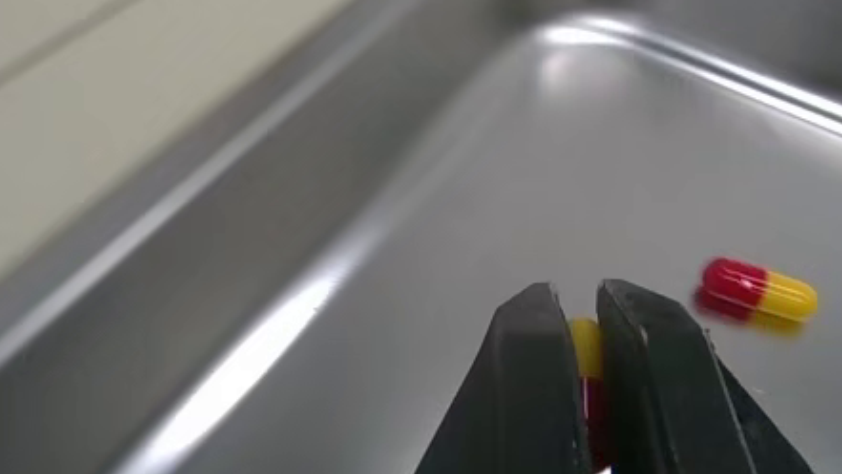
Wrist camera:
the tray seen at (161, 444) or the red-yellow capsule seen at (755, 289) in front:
tray
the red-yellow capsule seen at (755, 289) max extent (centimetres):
2
